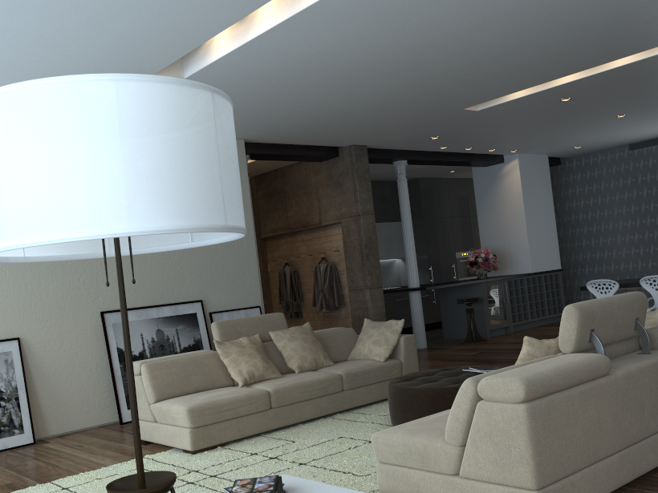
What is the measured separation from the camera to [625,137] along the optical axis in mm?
11855

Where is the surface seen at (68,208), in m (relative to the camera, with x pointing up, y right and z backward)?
(0.08, -0.57, -1.56)

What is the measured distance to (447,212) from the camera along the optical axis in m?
14.4

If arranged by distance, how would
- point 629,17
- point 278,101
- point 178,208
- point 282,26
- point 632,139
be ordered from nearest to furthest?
point 178,208, point 282,26, point 629,17, point 278,101, point 632,139

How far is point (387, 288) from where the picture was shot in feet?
43.3

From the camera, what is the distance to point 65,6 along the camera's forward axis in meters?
4.24

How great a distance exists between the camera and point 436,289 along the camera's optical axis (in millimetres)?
13959

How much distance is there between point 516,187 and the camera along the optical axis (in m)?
12.3

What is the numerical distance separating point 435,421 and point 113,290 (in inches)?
176

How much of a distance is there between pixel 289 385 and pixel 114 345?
2.22 meters

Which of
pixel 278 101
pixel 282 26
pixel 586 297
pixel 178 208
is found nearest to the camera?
pixel 178 208

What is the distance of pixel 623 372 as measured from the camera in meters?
3.60

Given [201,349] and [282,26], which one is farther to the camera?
[201,349]

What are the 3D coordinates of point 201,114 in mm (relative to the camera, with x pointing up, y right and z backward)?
(321, -311, -1730)

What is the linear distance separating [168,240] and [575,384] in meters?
2.08

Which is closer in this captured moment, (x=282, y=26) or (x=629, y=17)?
(x=282, y=26)

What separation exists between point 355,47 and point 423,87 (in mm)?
1654

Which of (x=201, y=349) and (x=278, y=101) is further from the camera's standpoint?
(x=201, y=349)

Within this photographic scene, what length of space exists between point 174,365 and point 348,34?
9.83 ft

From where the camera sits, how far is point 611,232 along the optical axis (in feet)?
42.6

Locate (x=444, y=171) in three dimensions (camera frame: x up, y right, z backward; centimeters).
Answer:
(142, 218, -1349)

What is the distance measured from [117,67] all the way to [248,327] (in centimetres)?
253

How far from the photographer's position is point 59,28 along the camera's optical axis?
4555 millimetres
